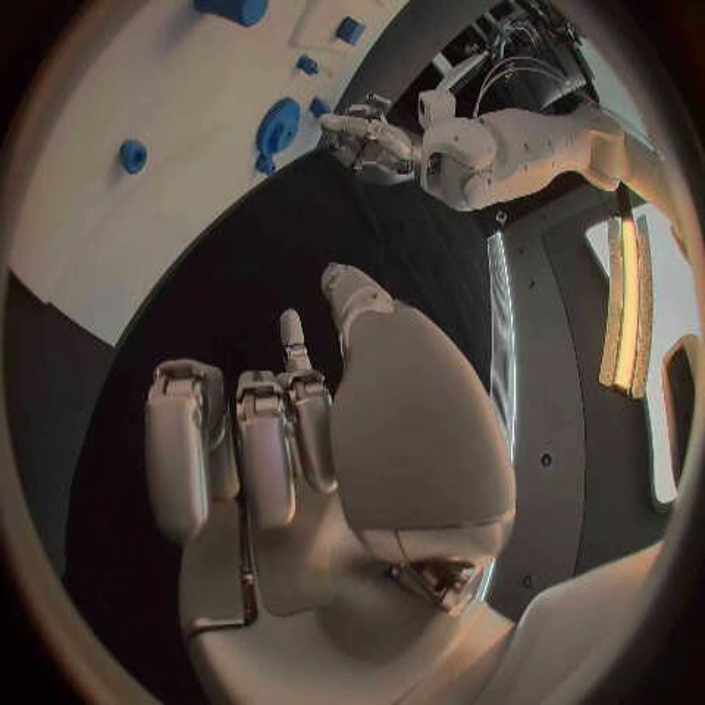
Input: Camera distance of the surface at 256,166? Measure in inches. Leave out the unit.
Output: 7.4
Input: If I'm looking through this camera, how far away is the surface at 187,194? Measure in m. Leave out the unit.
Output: 0.121
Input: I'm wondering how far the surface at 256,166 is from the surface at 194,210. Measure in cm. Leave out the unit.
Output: 9.0
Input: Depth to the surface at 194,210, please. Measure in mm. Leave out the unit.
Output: 144
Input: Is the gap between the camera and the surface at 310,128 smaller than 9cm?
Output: no
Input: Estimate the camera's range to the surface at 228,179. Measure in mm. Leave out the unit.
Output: 162
